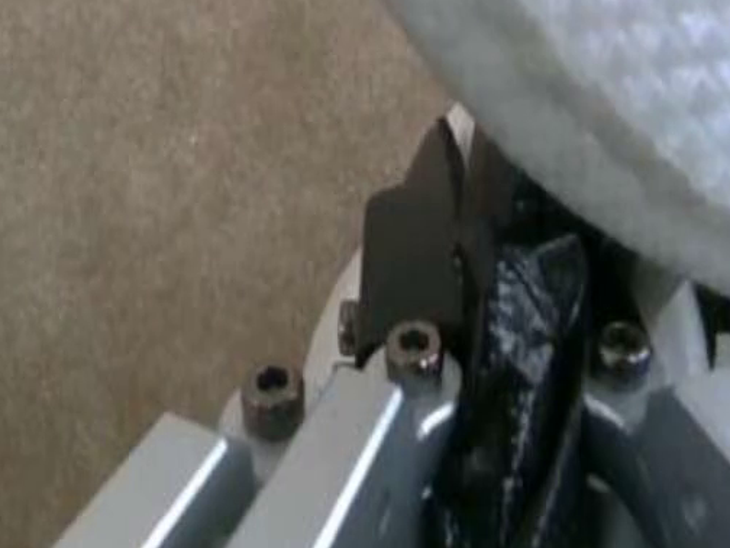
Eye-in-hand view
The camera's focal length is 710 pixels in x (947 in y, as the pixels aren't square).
Q: What is the distance between the camera and the spot at x=81, y=402?
Options: 43.3 centimetres | 23.7 centimetres
A: 43.3 centimetres
Q: closer one? the spot at x=555, y=457 / the spot at x=271, y=126
Options: the spot at x=555, y=457 | the spot at x=271, y=126
A: the spot at x=555, y=457
Q: The spot at x=525, y=389 — depth?
Options: 9.6 centimetres | 14.3 centimetres
A: 9.6 centimetres
Q: need distance the spot at x=157, y=487 to the spot at x=525, y=389
Options: 1.1 centimetres | 2.2 centimetres | 4.7 centimetres | 0.5 centimetres
A: 4.7 centimetres
Q: Please compare the spot at x=157, y=487 and the spot at x=271, y=42 and say which is nearer to the camera.
Options: the spot at x=271, y=42 | the spot at x=157, y=487
A: the spot at x=157, y=487
Q: Tell me the distance from the viewpoint to the spot at x=199, y=97.
Options: 74.6 centimetres | 111.2 centimetres | 50.1 centimetres | 165.8 centimetres
A: 50.1 centimetres
Q: Give an estimate of the distance between the spot at x=199, y=97 and the spot at x=271, y=42.
Options: 6.3 centimetres | 17.7 centimetres | 29.5 centimetres | 10.6 centimetres
A: 6.3 centimetres
